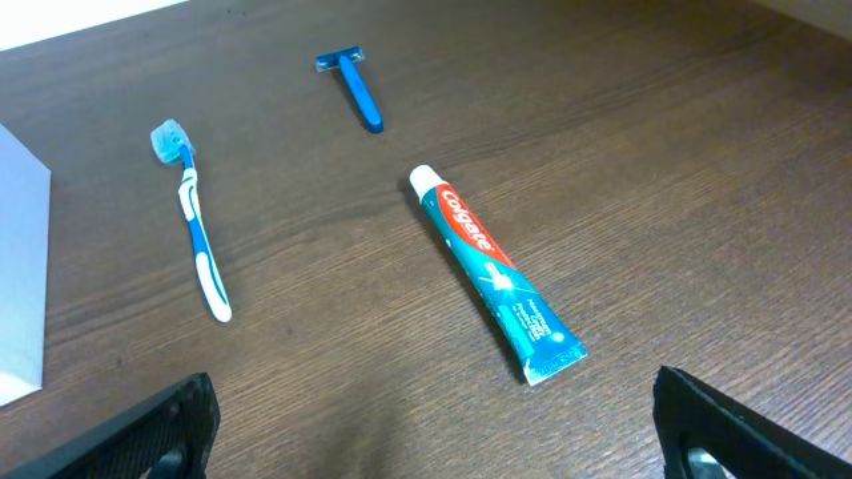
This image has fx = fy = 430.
[INFO] the toothpaste tube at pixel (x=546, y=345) lateral offset from jaws: 2 inches right
[INFO] gripper advance to level with the toothpaste tube: 4 inches
